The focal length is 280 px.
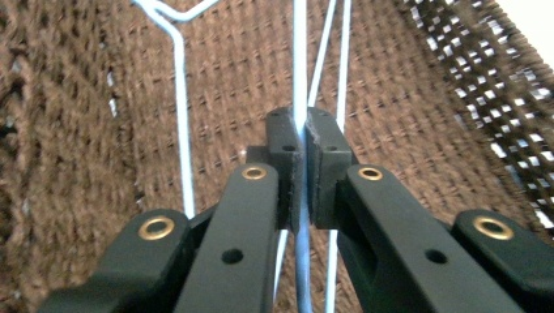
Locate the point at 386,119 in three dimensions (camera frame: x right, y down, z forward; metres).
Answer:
(0.082, -0.028, 0.212)

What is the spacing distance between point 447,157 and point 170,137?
0.199 metres

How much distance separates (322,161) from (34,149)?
9.4 centimetres

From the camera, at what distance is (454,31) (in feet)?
0.681

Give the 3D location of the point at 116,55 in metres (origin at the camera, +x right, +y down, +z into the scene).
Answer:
(-0.119, -0.076, 0.210)

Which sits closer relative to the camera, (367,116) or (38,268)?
(38,268)

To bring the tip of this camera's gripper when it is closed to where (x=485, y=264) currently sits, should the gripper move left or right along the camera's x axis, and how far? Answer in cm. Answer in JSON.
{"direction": "right", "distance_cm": 3.7}

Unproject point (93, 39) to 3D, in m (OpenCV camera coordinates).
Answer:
(-0.122, -0.078, 0.187)

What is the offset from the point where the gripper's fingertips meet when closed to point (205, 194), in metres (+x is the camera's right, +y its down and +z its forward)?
(-0.051, 0.030, 0.077)

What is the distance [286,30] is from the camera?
230mm

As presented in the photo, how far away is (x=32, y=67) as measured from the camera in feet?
0.348

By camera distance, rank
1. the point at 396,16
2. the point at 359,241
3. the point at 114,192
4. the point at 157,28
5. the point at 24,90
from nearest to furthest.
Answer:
the point at 359,241 → the point at 24,90 → the point at 114,192 → the point at 157,28 → the point at 396,16

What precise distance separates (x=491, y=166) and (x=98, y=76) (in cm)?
28.0

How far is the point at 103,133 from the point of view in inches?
6.38

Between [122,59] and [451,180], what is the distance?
10.07 inches

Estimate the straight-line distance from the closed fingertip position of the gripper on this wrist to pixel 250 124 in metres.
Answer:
0.100

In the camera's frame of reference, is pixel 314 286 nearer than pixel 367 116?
Yes

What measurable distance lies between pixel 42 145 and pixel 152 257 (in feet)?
0.243

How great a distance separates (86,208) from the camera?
11.7 cm

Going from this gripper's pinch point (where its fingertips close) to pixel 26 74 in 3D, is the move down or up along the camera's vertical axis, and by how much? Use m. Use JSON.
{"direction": "up", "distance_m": 0.025}

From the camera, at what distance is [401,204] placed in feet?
0.220

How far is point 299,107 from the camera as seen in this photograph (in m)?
0.109

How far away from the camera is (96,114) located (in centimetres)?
15.8

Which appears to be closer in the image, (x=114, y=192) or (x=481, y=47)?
(x=114, y=192)

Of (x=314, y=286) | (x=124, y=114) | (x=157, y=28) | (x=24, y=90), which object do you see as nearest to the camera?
(x=24, y=90)

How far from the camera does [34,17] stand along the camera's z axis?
0.398ft

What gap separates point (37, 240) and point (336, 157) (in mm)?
91
